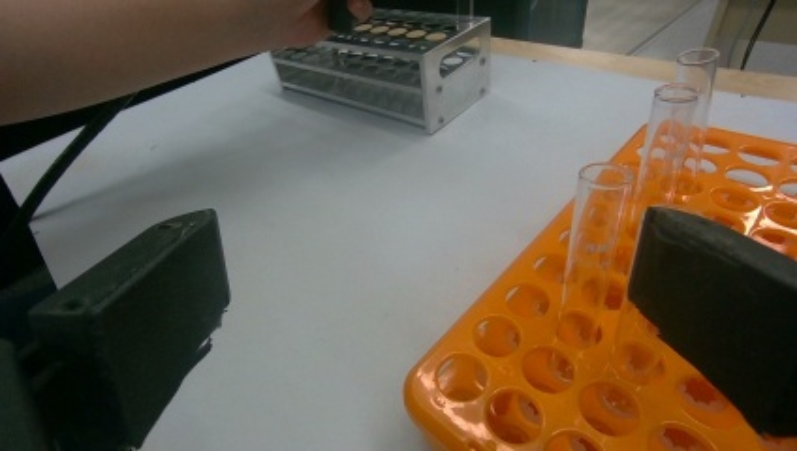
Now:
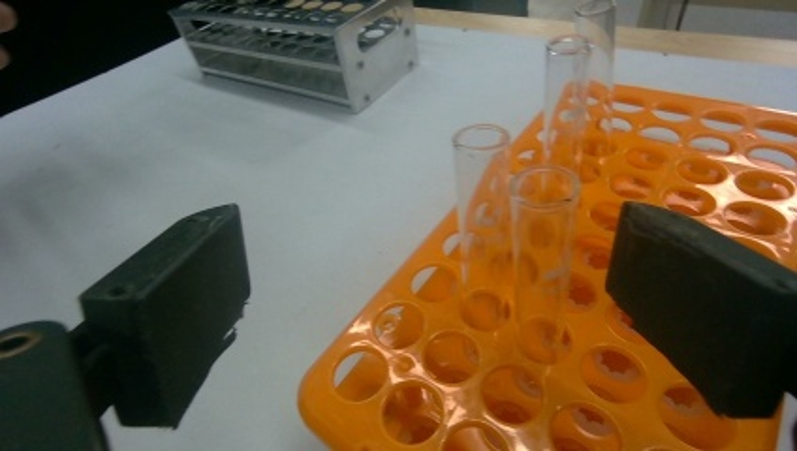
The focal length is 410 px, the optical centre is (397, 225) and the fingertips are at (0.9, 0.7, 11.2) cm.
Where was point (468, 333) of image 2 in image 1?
[564, 350]
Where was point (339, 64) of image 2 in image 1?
[420, 88]
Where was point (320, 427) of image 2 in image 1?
[427, 421]
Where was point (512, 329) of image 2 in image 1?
[607, 350]
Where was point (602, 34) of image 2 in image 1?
[705, 82]
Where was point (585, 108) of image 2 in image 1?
[684, 150]
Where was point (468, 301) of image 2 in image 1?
[563, 320]
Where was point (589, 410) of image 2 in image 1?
[684, 432]
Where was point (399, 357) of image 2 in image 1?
[498, 365]
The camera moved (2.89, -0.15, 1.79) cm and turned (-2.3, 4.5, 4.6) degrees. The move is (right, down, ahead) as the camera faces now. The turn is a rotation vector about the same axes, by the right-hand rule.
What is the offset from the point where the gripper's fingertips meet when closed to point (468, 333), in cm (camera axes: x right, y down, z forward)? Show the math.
Same point in image 1: (564, 350)
Lens distortion: small
Without the rotation = (564, 350) rotated by (2.3, -4.5, -4.6) degrees = (534, 317)
Parallax in x = 534 - 468 = 66 px
Pixels from centre = 534 - 397 = 137 px
Depth = (focal length · move right - pixels from centre · move ahead) / parallax = (410 · 2.89 - 137 · 1.79) / 66 = (1184.9 - 245.23) / 66 = 939.67 / 66 = 14.2 cm
Right of the camera = (x - centre x) · depth / focal length = (468 - 397) · 14.2 / 410 = 2.5 cm
Down from the camera = (y - centre y) · depth / focal length = (333 - 225) · 14.2 / 410 = 3.7 cm
From the fingertips = (right, down, depth) - fingertips = (2.5, 3.7, 14.2) - (0.9, 0.7, 11.2) = (1.6, 3.0, 3.0) cm
If I closed now, would that point be between the fingertips? no
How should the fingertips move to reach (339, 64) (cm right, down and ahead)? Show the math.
Same point in image 1: (420, 88)
Lens distortion: small
Without the rotation = (420, 88) rotated by (2.3, -4.5, -4.6) degrees = (376, 69)
Parallax in x = 376 - 339 = 37 px
Pixels from centre = 376 - 397 = -21 px
Depth = (focal length · move right - pixels from centre · move ahead) / parallax = (410 · 2.89 - (-21) · 1.79) / 37 = (1184.9 - (-37.59)) / 37 = 1222.49 / 37 = 33.0 cm
Right of the camera = (x - centre x) · depth / focal length = (339 - 397) · 33.0 / 410 = -4.7 cm
Down from the camera = (y - centre y) · depth / focal length = (64 - 225) · 33.0 / 410 = -13.0 cm
From the fingertips = (right, down, depth) - fingertips = (-4.7, -13.0, 33.0) - (0.9, 0.7, 11.2) = (-5.6, -13.7, 21.8) cm
If I closed now, would that point be between the fingertips? no
